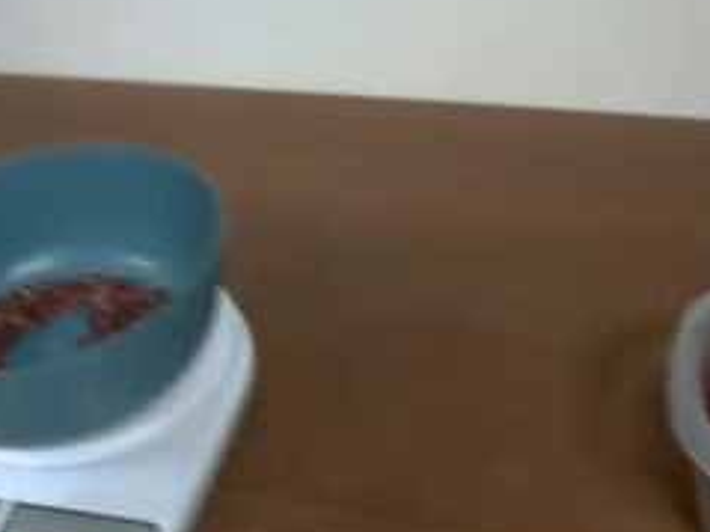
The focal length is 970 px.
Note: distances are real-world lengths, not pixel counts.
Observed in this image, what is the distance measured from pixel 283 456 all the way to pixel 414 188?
0.782 feet

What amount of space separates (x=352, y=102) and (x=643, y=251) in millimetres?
269

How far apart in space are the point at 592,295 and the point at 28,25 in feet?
1.660

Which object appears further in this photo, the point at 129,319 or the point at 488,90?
the point at 488,90

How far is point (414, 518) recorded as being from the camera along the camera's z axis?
0.424 m

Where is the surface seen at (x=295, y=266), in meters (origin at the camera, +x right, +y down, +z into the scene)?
(-0.034, 0.000, 0.574)

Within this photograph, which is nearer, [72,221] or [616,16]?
[72,221]

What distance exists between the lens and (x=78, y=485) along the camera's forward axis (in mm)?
421

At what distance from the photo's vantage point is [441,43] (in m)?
0.698

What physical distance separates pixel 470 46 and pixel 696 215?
0.209 m

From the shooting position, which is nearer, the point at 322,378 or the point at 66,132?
the point at 322,378

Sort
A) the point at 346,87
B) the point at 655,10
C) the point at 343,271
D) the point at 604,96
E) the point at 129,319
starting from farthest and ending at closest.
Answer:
1. the point at 346,87
2. the point at 604,96
3. the point at 655,10
4. the point at 343,271
5. the point at 129,319

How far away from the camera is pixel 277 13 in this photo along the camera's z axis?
2.352ft

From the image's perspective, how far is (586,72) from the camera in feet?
2.248

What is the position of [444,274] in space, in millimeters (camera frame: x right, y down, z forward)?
(52, 5, 560)

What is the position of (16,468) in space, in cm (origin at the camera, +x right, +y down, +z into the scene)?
(-14.8, 8.8, 43.1)

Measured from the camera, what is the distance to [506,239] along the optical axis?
584 millimetres

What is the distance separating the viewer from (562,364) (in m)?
0.495

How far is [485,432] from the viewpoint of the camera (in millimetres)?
460

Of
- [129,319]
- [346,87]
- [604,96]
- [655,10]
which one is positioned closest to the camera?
[129,319]

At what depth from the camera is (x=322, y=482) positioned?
44.3 cm

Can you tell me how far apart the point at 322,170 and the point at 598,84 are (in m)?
0.211

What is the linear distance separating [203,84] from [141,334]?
42.7cm
